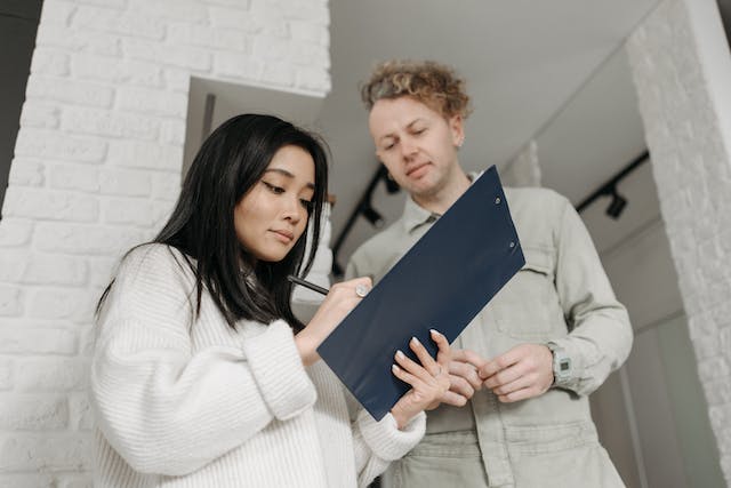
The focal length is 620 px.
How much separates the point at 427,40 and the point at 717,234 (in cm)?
145

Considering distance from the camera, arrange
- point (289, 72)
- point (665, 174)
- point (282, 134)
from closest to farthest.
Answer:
point (282, 134), point (289, 72), point (665, 174)

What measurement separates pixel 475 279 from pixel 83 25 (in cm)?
134

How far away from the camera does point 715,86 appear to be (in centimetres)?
226

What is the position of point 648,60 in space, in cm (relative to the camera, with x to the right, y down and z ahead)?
(121, -78, 264)

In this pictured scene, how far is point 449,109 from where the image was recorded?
5.55ft

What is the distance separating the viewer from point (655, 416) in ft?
13.2

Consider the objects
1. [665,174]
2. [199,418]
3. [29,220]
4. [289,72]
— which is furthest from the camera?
[665,174]

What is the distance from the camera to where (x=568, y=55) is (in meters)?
2.93

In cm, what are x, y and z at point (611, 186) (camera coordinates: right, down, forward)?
(162, -38, 407)

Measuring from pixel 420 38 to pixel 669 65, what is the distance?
3.43 feet

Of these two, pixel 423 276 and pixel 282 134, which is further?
pixel 282 134

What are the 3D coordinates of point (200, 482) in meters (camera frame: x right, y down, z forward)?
(-0.21, 0.31, 0.79)

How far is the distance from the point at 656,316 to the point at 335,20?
9.33ft

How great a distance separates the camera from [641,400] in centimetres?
419

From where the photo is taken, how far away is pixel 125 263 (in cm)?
90

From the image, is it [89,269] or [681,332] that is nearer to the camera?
[89,269]

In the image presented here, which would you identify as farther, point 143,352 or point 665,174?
point 665,174

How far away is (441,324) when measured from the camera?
0.98m

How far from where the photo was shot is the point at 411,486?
132 centimetres

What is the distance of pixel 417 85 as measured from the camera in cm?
164

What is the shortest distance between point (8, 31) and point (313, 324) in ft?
4.40

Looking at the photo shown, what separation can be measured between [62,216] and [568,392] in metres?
1.24
